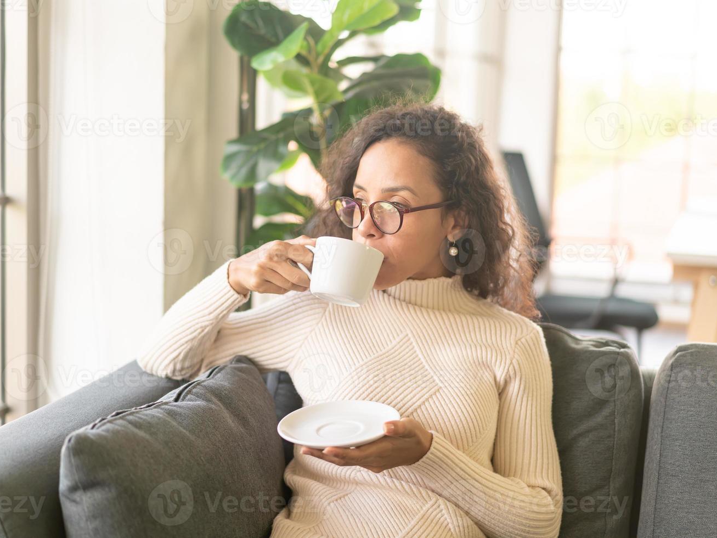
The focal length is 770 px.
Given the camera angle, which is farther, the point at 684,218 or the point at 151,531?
the point at 684,218

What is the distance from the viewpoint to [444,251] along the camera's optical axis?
1624 millimetres

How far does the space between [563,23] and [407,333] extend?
4027 millimetres

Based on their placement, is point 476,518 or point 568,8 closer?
point 476,518

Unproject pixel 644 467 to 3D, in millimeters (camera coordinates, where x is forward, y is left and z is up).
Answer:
(1557, -579, -401)

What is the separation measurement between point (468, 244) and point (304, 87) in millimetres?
902

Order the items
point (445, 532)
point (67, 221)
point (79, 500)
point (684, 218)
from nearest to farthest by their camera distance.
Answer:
point (79, 500) → point (445, 532) → point (67, 221) → point (684, 218)

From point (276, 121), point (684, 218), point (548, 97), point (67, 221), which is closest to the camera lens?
point (67, 221)

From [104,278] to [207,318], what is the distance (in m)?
1.04

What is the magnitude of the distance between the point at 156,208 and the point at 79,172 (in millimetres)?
256

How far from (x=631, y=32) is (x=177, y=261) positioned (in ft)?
12.2

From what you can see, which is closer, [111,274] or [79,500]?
[79,500]

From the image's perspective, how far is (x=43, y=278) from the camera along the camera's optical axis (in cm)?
240

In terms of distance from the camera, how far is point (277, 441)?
1.48 m

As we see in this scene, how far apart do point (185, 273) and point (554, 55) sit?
326 cm

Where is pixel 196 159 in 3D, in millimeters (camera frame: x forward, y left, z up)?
(2577, 544, 368)

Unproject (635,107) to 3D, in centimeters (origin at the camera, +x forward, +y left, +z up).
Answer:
(501, -180, 105)

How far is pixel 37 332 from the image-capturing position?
2434 millimetres

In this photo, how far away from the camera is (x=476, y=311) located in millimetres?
1636

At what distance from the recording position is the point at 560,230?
17.2ft

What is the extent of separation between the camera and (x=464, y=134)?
1644mm

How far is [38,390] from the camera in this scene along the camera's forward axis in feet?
8.11

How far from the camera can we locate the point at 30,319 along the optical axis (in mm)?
2403
